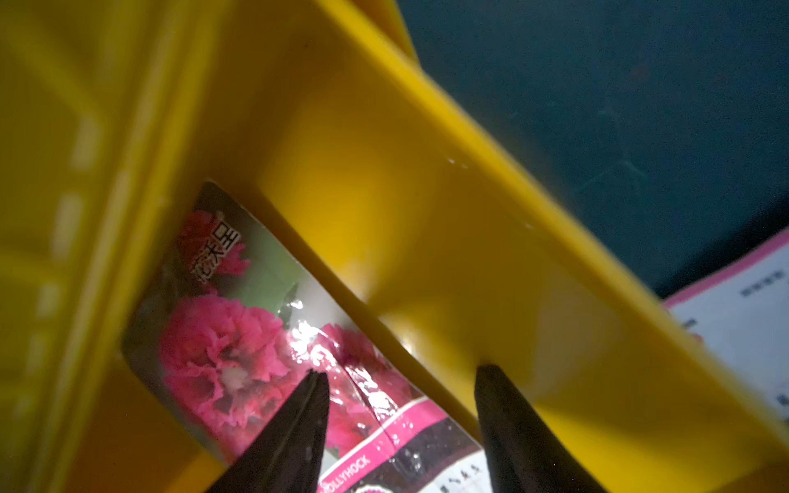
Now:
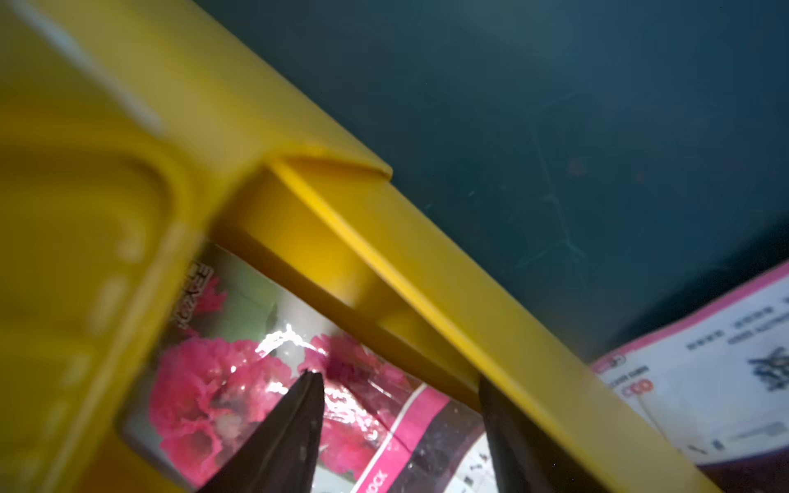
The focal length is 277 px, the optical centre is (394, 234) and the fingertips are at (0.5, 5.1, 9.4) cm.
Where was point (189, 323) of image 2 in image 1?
[209, 279]
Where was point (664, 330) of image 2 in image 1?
[715, 275]
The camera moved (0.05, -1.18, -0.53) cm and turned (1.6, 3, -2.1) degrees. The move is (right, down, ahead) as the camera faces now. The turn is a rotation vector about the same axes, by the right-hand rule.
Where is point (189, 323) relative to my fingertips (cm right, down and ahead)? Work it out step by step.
Same point in image 1: (209, 279)
Lens distortion: small, but non-square pixels can throw off triangulation
Depth ≈ 11.2 cm
Right of the camera ≈ -8.3 cm
Down from the camera ≈ 3.4 cm
Offset = (right, down, depth) - fingertips = (-8.3, 3.4, 11.2) - (0.5, 5.1, 9.4) = (-8.8, -1.7, 1.8) cm
Between the fingers? no
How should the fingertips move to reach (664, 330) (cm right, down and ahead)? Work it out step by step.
Same point in image 1: (715, 275)
Lens distortion: small, but non-square pixels can throw off triangulation
Depth ≈ 8.8 cm
Right of the camera ≈ 8.6 cm
Down from the camera ≈ 2.9 cm
Offset = (right, down, depth) - fingertips = (8.6, 2.9, 8.8) - (0.5, 5.1, 9.4) = (8.1, -2.2, -0.6) cm
Between the fingers? no
